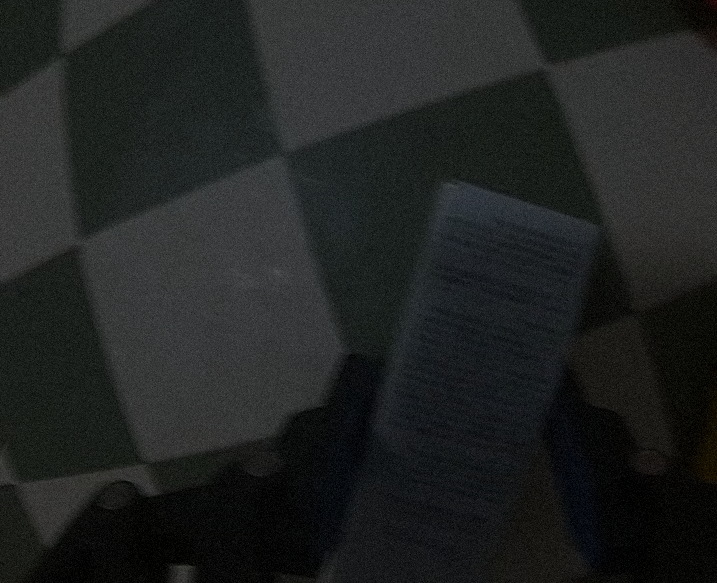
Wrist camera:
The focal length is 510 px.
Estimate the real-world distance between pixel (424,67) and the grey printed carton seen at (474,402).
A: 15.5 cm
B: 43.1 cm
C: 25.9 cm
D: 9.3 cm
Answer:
D
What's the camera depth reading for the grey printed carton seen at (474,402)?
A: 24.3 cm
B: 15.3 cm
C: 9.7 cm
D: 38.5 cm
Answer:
C
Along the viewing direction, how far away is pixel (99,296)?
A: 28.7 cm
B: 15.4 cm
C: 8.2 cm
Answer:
B
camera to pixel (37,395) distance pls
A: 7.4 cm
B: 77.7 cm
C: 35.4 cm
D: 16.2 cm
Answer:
D
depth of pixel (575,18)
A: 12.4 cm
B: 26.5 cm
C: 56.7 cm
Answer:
A
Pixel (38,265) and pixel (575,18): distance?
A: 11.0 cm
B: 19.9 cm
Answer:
B
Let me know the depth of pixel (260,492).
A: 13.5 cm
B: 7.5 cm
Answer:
B
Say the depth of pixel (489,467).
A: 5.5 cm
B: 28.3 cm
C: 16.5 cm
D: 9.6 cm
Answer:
D
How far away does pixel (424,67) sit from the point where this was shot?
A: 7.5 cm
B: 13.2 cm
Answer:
B
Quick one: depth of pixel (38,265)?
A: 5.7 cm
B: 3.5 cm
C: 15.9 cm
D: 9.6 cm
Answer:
C
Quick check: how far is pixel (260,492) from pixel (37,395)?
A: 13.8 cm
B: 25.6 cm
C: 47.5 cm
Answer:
A
